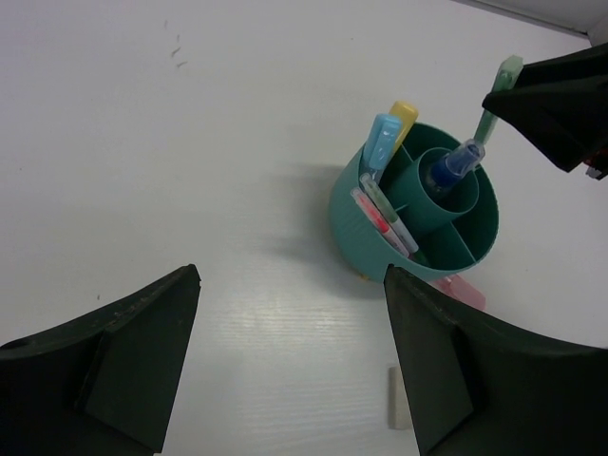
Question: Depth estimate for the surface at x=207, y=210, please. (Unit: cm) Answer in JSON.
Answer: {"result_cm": 35.8}

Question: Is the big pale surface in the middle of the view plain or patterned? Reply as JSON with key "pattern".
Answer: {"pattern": "plain"}

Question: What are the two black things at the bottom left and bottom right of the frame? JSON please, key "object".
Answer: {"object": "gripper fingers"}

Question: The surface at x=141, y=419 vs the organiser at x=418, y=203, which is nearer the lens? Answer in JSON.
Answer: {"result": "surface at x=141, y=419"}

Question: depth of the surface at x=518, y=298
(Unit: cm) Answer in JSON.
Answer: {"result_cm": 43.9}

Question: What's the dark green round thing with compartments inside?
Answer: a desk organiser

